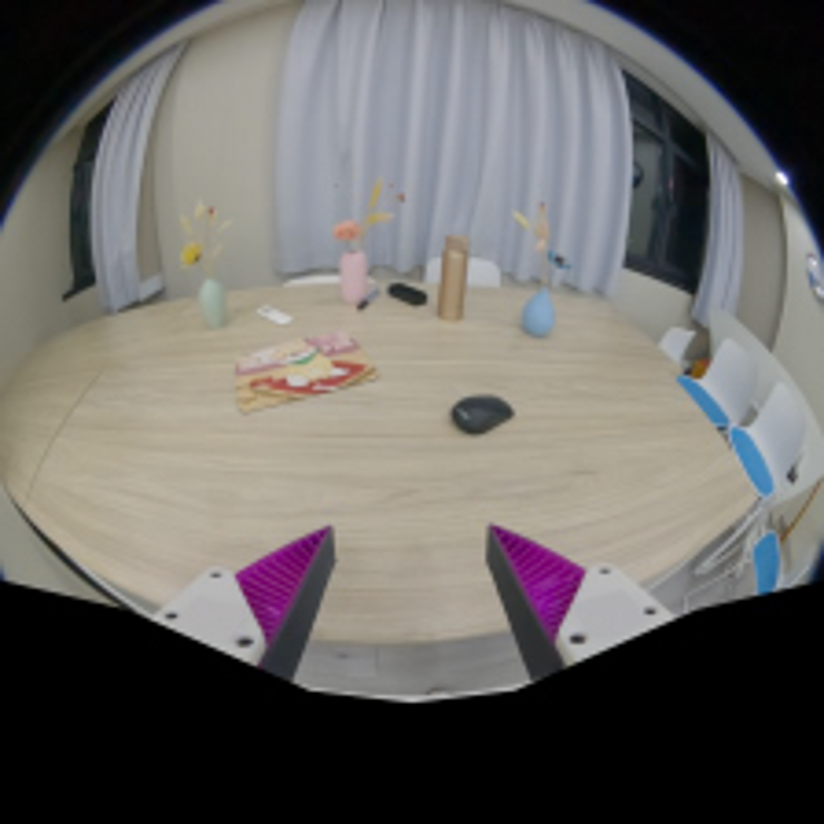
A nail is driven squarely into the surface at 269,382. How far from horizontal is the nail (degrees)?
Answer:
88
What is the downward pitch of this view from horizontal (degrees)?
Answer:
40
